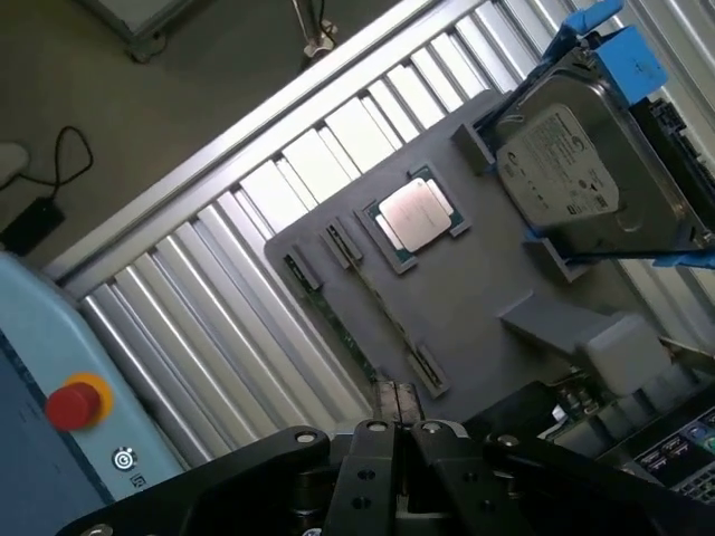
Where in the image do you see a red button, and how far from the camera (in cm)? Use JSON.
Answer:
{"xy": [73, 401], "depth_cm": 28.1}

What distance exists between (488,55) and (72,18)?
1.338 m

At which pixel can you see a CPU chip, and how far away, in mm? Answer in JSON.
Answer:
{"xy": [415, 213], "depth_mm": 310}

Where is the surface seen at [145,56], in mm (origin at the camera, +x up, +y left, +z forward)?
(576, 560, 1156)

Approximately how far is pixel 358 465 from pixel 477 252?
10.10 inches

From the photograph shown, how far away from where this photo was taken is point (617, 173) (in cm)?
19.5

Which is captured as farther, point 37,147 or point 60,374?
point 37,147

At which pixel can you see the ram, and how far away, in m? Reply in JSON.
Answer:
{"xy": [330, 319], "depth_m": 0.322}

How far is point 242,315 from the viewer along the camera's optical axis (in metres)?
0.340

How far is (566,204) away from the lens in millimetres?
251

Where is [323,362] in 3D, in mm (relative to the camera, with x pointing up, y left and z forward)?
(-69, 25, 338)

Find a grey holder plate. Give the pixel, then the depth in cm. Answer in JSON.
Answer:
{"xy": [468, 303], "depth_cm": 32.6}

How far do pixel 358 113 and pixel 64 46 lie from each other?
4.192 feet

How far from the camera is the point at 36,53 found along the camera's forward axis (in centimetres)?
119.5

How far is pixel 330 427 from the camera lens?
0.340 m

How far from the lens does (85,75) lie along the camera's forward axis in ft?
3.905

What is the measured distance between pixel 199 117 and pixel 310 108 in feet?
3.217

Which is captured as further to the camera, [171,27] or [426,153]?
[171,27]

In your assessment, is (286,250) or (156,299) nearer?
(286,250)

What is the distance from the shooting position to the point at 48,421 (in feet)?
1.001

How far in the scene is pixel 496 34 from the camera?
32.7 centimetres
